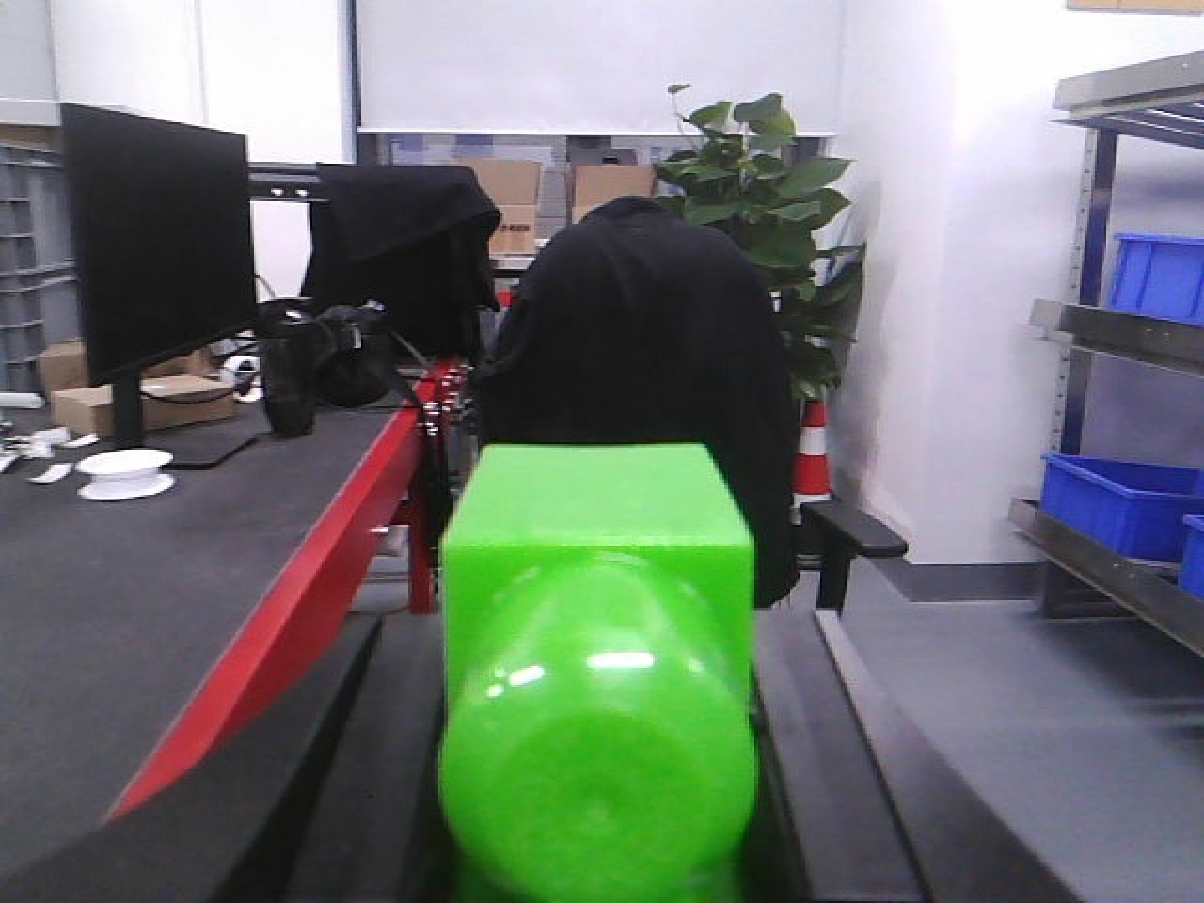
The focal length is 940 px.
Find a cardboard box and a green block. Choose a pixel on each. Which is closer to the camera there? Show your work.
Cardboard box: at (81, 409), depth: about 143.2 cm
Green block: at (599, 760), depth: about 7.6 cm
Compare the depths: 7.6 < 143.2
Answer: green block
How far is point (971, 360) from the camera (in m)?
2.487
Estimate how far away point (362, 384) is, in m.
1.624
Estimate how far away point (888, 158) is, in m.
2.752
